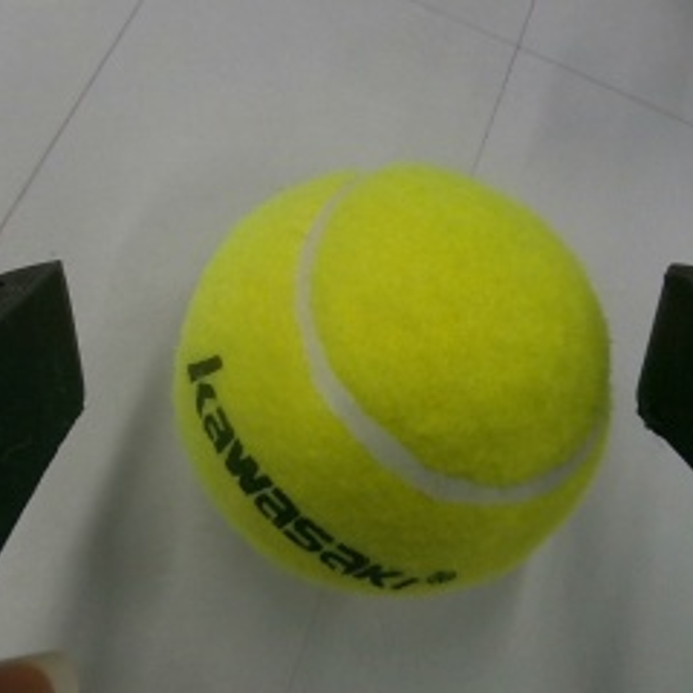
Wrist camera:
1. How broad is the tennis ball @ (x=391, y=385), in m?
0.060 meters.
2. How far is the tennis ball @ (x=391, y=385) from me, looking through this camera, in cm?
7.3 centimeters.
